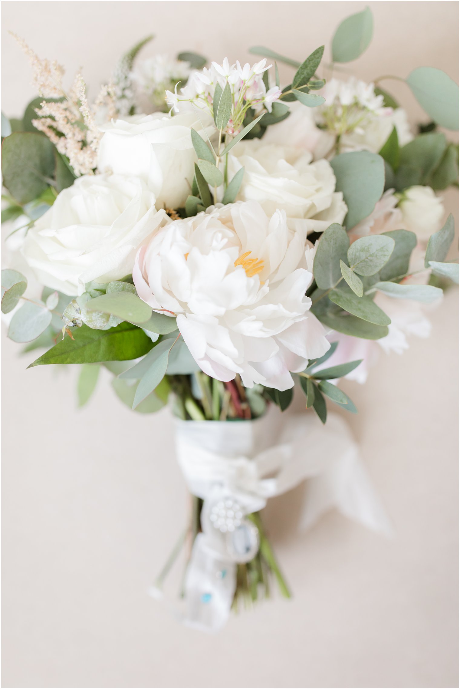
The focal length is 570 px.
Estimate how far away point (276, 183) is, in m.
0.41
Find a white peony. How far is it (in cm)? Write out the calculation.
Location: (235, 292)
Edges: (171, 223), (303, 368)
Size in pixels = sqrt((303 - 171)^2 + (368 - 223)^2) = 196 px
Physical size: about 12.9 cm
Depth = focal length * physical size / size in pixels = 570 * 12.9 / 196 = 37.5 cm
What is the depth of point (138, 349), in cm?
42.2
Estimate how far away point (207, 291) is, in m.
0.36
